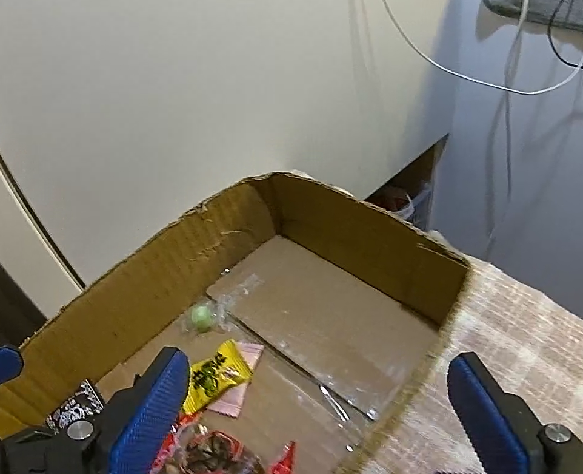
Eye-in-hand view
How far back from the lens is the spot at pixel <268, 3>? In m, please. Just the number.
0.274
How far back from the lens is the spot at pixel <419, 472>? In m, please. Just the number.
0.158
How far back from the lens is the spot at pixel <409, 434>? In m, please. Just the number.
0.175
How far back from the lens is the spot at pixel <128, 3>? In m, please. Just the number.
0.200
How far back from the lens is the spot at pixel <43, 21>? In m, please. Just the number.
0.166
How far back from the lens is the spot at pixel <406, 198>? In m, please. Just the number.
0.661
